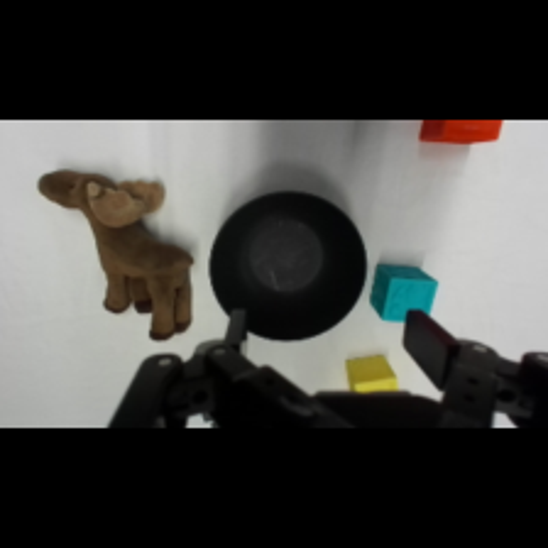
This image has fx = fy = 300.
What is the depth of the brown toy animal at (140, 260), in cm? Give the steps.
True size ≈ 21.5 cm
Opposite edges: (92, 174), (181, 332)
Apparent size = sqrt((181 - 92)^2 + (332 - 174)^2) = 181 px
Distance from the camera = focal length * true size / apparent size = 300 * 21.5 / 181 = 35.6 cm
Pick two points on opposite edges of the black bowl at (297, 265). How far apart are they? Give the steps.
True size ≈ 17.3 cm
Opposite edges: (211, 266), (365, 266)
Apparent size = 365 - 211 = 154 px
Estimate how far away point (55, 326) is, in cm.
41.8
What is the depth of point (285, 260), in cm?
38.0
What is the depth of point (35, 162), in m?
0.352
